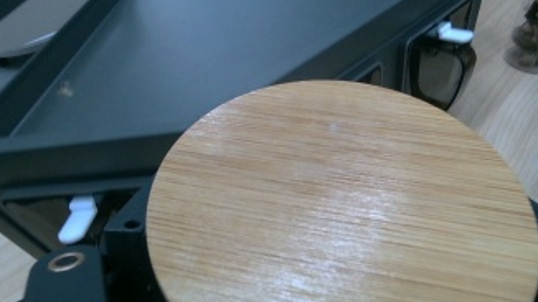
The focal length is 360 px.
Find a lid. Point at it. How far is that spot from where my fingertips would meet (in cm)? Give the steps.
Where the fingertips would meet: at (309, 185), depth ≈ 11.4 cm
Lid: at (342, 218), depth ≈ 6.6 cm
Ahead = object depth − fingertip depth = 6.6 − 11.4 = -4.8 cm
Right of the fingertips ≈ 0.2 cm
Down from the fingertips ≈ 0.3 cm
Total distance = √(ahead² + right² + down²) = √((-4.8)² + 0.2² + 0.3²) = 4.8 cm
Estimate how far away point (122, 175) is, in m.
0.155
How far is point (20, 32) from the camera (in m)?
1.206
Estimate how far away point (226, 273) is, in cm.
6.1
